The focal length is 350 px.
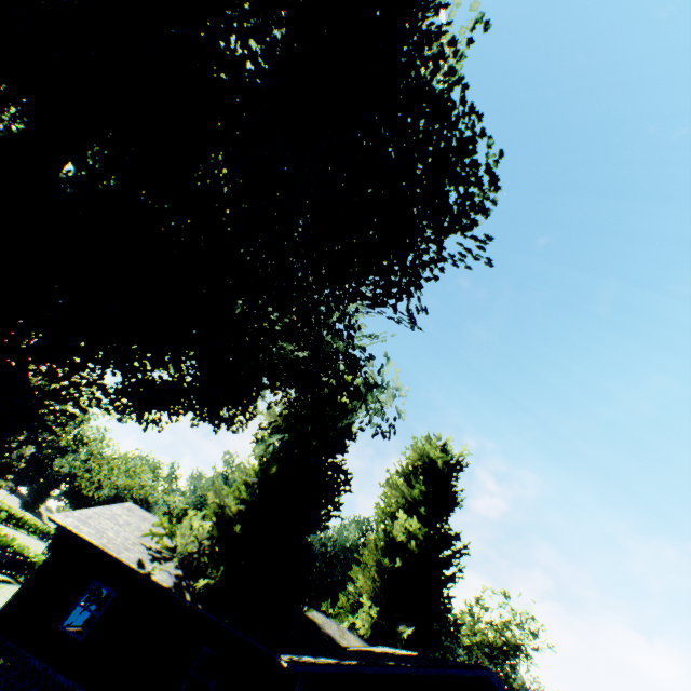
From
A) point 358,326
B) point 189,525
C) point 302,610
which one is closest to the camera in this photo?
point 358,326

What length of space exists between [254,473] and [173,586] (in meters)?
6.12

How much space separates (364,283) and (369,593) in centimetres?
2494

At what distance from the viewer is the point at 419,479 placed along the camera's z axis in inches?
1298

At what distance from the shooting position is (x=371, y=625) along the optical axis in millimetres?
22766

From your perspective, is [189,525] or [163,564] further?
[189,525]

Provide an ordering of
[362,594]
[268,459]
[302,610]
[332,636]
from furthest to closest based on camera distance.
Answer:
1. [362,594]
2. [268,459]
3. [302,610]
4. [332,636]

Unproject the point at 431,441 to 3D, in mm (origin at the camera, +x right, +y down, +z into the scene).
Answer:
(8330, 9273, 33531)

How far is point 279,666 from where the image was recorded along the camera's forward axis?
44.0 ft

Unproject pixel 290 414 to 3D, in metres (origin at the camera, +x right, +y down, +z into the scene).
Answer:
(-2.99, 3.75, 18.92)

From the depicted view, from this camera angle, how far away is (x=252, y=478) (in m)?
18.1

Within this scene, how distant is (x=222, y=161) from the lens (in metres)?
17.5

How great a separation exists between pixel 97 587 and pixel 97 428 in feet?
150

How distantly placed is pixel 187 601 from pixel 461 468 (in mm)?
26610

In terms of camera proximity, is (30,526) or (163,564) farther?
(30,526)

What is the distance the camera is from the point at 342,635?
17531 mm

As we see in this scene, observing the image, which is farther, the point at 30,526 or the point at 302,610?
the point at 30,526

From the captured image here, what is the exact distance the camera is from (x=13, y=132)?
1276cm

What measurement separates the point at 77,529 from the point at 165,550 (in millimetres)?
4015

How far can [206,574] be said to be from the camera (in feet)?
47.8

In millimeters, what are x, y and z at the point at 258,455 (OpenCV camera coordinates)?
(-4886, 6160, 19422)

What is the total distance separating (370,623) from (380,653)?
10543 millimetres

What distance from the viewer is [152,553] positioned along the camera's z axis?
1498cm
